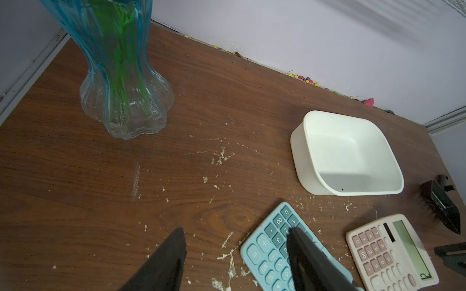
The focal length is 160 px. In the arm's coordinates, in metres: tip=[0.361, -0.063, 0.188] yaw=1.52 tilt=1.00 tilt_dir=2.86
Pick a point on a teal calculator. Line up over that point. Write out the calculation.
Teal calculator: at (264, 253)
Where the gripper would land: (195, 236)
Offset right in the picture ≈ 0.103 m
Offset up in the picture ≈ -0.020 m
Picture right, in the arm's axes = (cos(yaw), sin(yaw)) = (cos(1.52), sin(1.52)) = (0.051, 0.999)
Picture up, in the arm's axes = (-sin(yaw), cos(yaw)) = (-0.999, 0.051)
Move = offset right × picture right + offset up × picture up = 0.103 × (0.051, 0.999) + (-0.020) × (-0.999, 0.051) = (0.025, 0.102) m
New position = tip + move = (0.361, -0.063) + (0.025, 0.102) = (0.386, 0.039) m
Distance to move = √(0.025² + 0.102²) = 0.105 m
Lined up already (within 0.02 m)? 0.105 ≥ 0.02, so no
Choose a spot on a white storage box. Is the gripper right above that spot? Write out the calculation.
White storage box: at (345, 161)
Where the gripper would land: (195, 236)
Offset right in the picture ≈ 0.339 m
Offset up in the picture ≈ 0.150 m
Picture right, in the arm's axes = (cos(yaw), sin(yaw)) = (cos(1.52), sin(1.52)) = (0.051, 0.999)
Picture up, in the arm's axes = (-sin(yaw), cos(yaw)) = (-0.999, 0.051)
Move = offset right × picture right + offset up × picture up = 0.339 × (0.051, 0.999) + 0.150 × (-0.999, 0.051) = (-0.133, 0.346) m
New position = tip + move = (0.361, -0.063) + (-0.133, 0.346) = (0.228, 0.283) m
Distance to move = √((-0.133)² + 0.346²) = 0.371 m
Lined up (within 0.02 m)? 0.371 ≥ 0.02, so no
